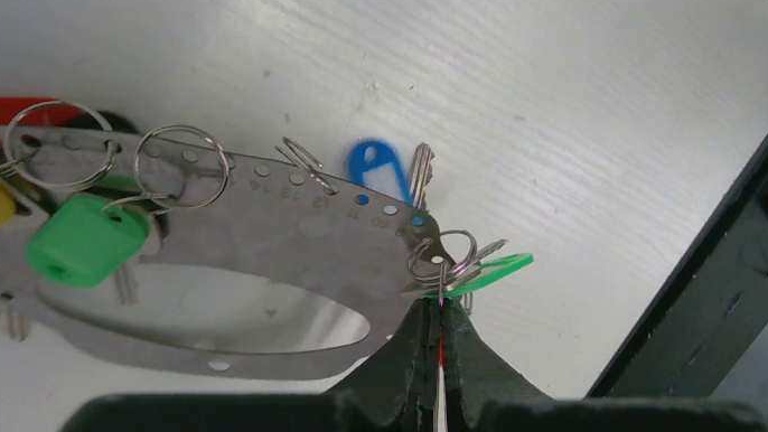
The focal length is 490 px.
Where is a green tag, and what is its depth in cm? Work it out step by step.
Location: (78, 241)
Opposite edges: (48, 280), (122, 207)
Apparent size = √((122 - 48)² + (280 - 207)²) = 104 px
True size ≈ 3.3 cm
Distance from the camera = focal length · true size / apparent size = 490 · 3.3 / 104 = 15.5 cm
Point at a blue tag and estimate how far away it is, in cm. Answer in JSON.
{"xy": [373, 165], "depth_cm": 20.1}
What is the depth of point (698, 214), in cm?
30.3
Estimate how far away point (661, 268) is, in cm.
31.2
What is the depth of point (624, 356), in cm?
35.3
